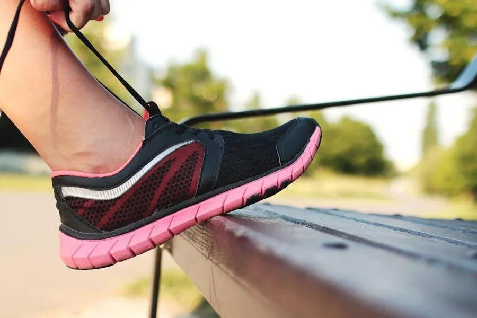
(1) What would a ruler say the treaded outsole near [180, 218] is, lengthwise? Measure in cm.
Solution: It measures roughly 25.3 centimetres.
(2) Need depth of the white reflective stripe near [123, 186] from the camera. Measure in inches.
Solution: Estimated at 26.1 inches.
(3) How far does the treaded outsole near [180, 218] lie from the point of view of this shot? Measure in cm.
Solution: About 65.6 centimetres from the camera.
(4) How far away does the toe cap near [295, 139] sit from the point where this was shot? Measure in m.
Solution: Approximately 0.708 metres.
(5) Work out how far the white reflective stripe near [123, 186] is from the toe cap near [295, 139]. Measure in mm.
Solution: Straight line: 178 millimetres.
